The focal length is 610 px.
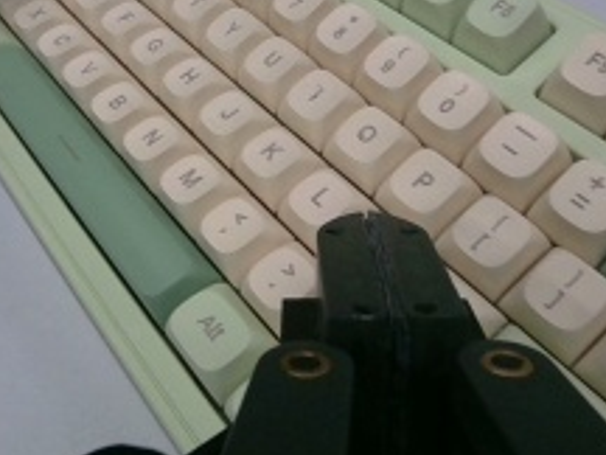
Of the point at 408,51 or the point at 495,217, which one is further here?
the point at 408,51

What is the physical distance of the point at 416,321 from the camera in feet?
0.235

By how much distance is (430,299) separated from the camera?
0.247 feet

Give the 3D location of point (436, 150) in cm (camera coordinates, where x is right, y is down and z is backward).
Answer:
(3.1, -1.8, -14.3)

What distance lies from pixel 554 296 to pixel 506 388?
0.203 feet

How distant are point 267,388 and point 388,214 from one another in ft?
0.262

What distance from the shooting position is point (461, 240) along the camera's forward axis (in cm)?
12.7

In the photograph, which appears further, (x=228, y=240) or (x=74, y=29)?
(x=74, y=29)

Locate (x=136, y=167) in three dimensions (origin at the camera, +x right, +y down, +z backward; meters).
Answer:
(-0.043, -0.016, -0.159)

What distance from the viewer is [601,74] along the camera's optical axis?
0.436 feet

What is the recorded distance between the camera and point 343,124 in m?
0.148

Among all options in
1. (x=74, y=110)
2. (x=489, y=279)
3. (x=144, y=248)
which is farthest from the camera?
(x=74, y=110)

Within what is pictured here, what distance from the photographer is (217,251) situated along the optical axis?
13.9cm

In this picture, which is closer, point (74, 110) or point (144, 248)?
point (144, 248)

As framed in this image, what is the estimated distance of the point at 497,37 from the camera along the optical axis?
0.146m

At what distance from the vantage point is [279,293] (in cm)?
13.0

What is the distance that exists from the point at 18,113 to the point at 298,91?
86mm

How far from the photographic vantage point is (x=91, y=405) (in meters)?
0.157

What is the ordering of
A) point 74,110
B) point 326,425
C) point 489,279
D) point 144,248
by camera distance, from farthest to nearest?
point 74,110, point 144,248, point 489,279, point 326,425

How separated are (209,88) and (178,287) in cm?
5.8

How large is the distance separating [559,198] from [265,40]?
8.9 centimetres

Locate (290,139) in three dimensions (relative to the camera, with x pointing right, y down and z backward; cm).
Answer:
(-0.3, -2.2, -15.1)

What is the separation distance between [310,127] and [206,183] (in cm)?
2.9
